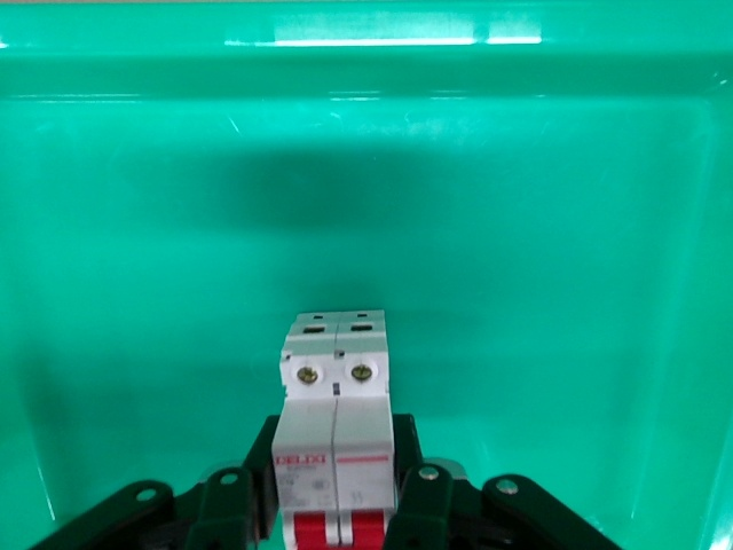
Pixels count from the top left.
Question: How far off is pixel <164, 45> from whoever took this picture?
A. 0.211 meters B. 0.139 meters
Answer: B

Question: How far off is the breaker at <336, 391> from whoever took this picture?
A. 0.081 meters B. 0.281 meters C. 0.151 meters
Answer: C

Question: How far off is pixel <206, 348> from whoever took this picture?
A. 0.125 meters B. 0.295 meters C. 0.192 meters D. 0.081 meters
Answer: C

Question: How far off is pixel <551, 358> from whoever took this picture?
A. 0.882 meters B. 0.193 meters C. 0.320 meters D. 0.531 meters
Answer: B

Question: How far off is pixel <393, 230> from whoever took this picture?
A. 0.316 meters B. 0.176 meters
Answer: B

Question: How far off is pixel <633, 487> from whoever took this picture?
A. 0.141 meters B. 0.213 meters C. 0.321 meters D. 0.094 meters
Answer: B

